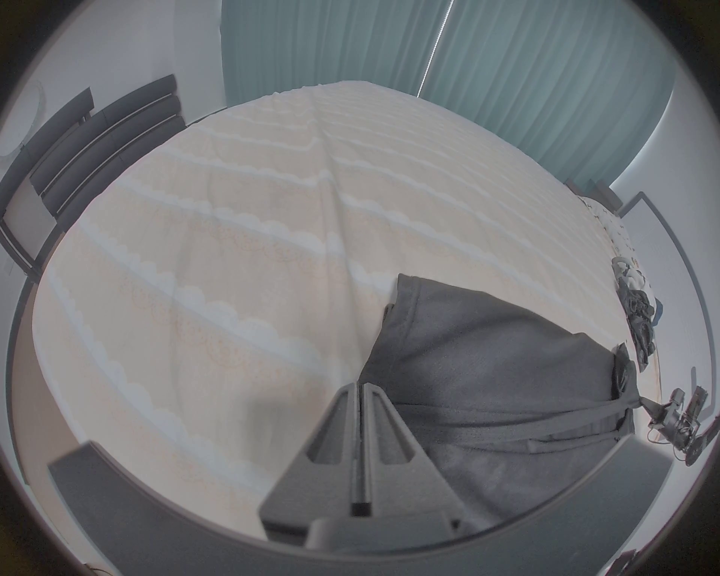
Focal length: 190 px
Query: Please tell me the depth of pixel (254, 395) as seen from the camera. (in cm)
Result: 9.1 centimeters
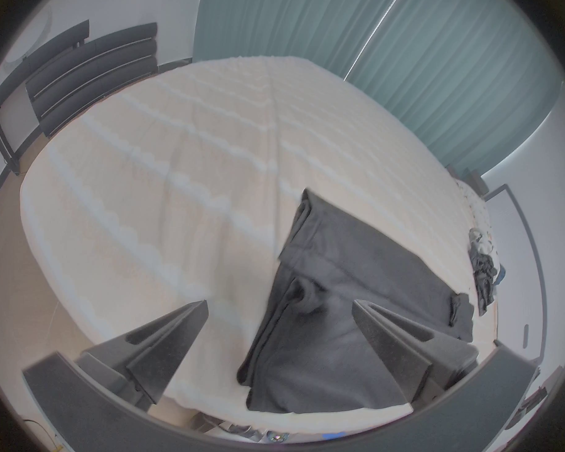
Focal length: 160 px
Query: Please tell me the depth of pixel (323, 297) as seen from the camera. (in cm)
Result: 13.9 centimeters
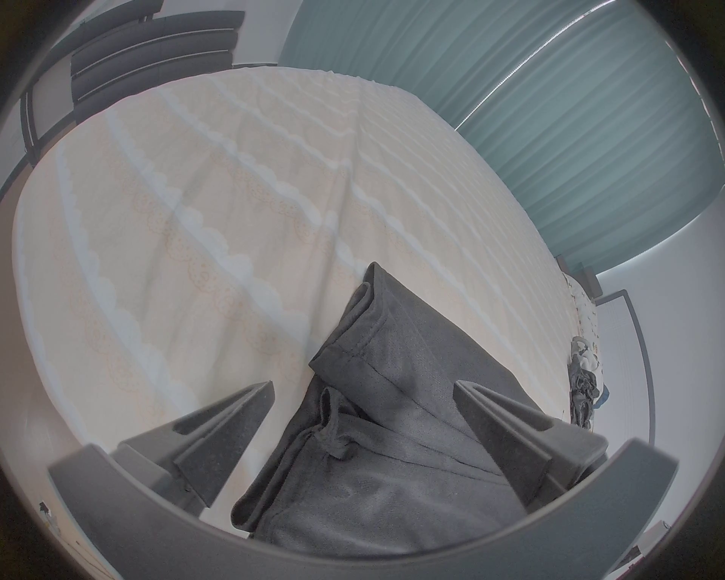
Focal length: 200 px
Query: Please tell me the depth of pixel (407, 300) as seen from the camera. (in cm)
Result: 16.6 centimeters
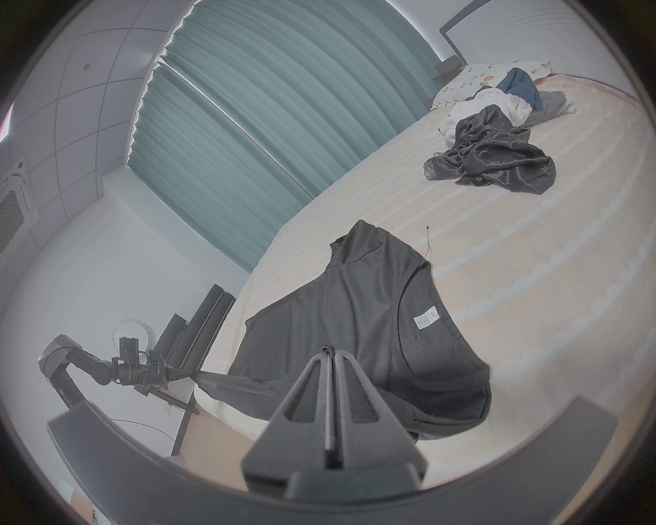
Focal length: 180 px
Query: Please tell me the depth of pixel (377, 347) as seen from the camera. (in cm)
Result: 21.9 centimeters
